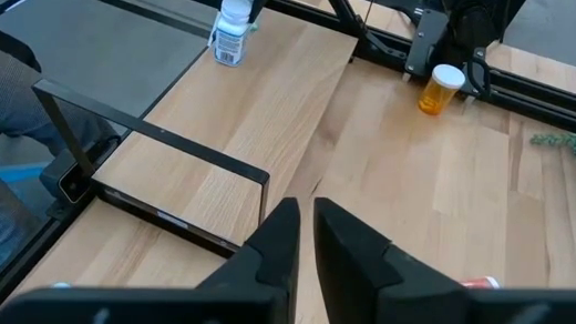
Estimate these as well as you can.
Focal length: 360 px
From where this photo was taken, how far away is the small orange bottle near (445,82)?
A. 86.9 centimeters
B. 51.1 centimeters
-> B. 51.1 centimeters
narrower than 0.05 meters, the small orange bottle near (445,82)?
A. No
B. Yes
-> B. Yes
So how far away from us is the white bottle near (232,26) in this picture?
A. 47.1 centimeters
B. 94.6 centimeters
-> A. 47.1 centimeters
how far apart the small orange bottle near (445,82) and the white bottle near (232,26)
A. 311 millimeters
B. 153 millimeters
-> A. 311 millimeters
